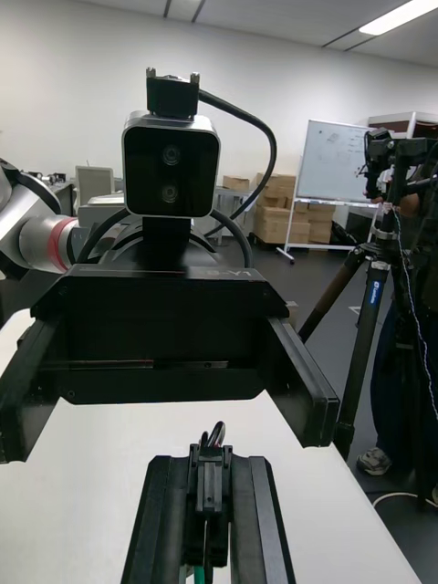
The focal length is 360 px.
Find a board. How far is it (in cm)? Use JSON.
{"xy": [332, 161], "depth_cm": 431.7}
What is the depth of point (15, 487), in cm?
51.5
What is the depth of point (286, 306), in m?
0.17
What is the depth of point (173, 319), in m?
0.16
